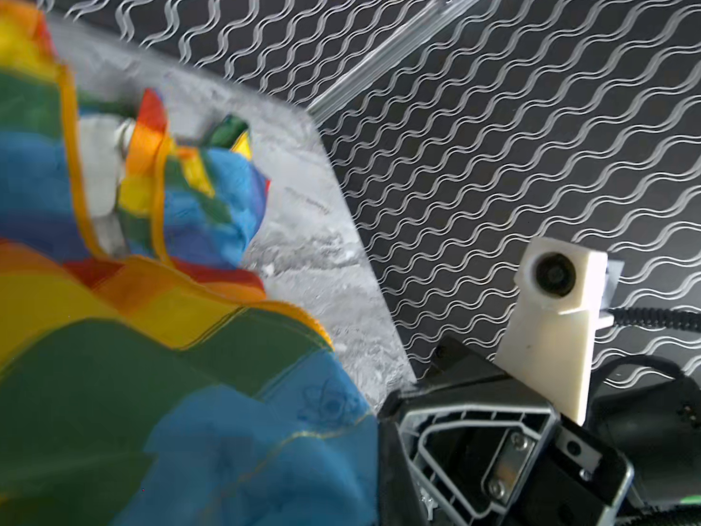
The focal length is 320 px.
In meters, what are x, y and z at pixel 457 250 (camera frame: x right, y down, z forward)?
(0.232, -0.028, 0.664)

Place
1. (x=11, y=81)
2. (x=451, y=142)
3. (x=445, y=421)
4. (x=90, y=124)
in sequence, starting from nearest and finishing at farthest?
1. (x=445, y=421)
2. (x=11, y=81)
3. (x=90, y=124)
4. (x=451, y=142)

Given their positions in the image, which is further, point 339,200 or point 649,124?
point 339,200

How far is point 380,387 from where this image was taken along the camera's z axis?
60.8 centimetres

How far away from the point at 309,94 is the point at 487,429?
2.358ft

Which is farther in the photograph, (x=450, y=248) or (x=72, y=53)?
(x=450, y=248)

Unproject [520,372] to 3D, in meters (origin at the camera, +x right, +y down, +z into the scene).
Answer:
(0.096, 0.057, 0.172)

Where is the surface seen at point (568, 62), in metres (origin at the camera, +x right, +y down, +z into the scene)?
(0.388, -0.334, 0.513)

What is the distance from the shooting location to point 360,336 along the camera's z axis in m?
0.611

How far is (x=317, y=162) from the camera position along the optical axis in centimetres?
70.8

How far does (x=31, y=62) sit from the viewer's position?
29.7 centimetres

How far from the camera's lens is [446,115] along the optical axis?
2.111 ft

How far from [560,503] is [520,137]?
59.3cm

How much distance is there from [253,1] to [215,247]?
14.08 inches

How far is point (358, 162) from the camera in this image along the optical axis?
0.769 metres

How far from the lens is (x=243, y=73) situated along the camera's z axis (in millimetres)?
585

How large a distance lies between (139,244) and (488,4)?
0.695m

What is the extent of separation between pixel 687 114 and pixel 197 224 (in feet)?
2.356

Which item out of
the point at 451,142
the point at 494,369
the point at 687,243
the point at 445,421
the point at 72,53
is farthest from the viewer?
the point at 451,142

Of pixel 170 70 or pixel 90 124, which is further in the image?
pixel 170 70

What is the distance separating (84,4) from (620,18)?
77.0 centimetres

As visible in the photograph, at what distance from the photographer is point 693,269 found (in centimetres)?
45.3

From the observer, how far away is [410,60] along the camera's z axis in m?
0.670
